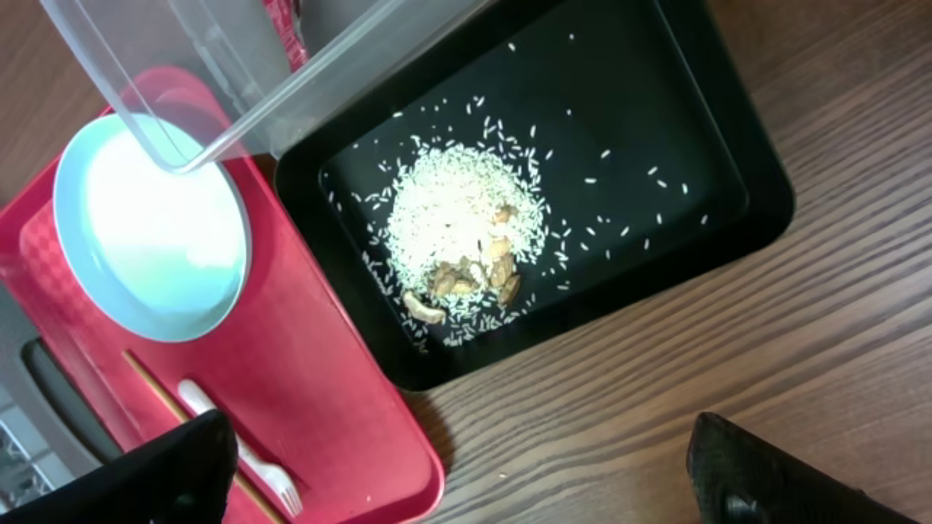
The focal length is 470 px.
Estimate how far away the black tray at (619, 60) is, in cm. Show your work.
Real size ≈ 27.6 cm
Edge pixels: (324, 271), (734, 74)
Apparent size = √((734 - 324)² + (271 - 74)²) = 455 px
Depth = focal length × real size / apparent size = 470 × 27.6 / 455 = 28.5 cm
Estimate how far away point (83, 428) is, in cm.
44.9
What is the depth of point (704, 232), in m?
0.291
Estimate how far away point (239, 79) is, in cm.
33.7
